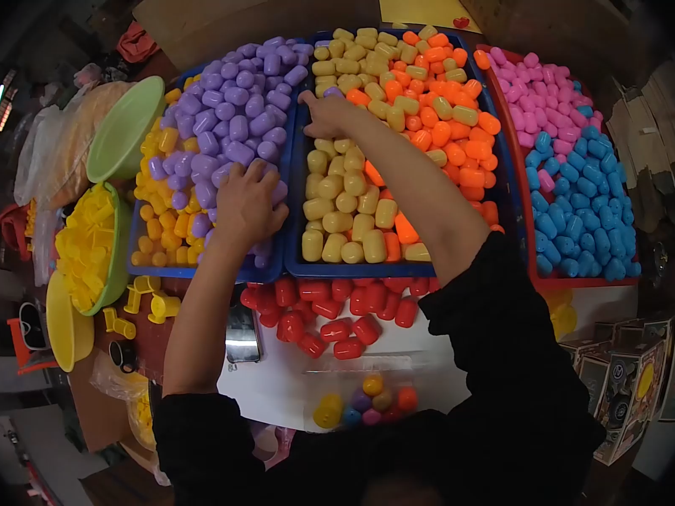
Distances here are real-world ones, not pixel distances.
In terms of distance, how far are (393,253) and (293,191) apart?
175mm

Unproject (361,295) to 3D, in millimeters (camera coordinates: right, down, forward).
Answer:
(37, 66, 397)

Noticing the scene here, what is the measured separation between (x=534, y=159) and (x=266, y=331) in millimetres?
612

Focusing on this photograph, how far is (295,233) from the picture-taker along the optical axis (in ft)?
1.224

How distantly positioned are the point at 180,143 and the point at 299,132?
0.222 meters

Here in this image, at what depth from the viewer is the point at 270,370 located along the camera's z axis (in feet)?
1.390

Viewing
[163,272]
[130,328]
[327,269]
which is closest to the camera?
[327,269]

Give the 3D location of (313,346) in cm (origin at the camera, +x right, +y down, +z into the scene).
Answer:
(-3.9, 15.2, 40.2)

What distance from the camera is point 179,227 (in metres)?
0.434

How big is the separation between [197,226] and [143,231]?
0.176 meters

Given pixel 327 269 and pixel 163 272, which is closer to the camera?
pixel 327 269

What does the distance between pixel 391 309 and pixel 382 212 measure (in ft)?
0.493

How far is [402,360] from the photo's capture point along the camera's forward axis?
1.287 ft

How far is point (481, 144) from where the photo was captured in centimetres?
34.2

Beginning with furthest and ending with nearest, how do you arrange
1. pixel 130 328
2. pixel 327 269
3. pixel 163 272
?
pixel 130 328, pixel 163 272, pixel 327 269

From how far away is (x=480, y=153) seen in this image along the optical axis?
0.350 m

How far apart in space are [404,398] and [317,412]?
0.135m

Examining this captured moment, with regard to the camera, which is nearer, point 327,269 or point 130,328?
point 327,269

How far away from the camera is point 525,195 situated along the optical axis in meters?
0.332

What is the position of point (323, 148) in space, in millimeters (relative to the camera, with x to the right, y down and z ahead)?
(-23, -173, 404)

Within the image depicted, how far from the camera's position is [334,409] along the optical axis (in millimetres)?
346

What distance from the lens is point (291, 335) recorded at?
0.382m
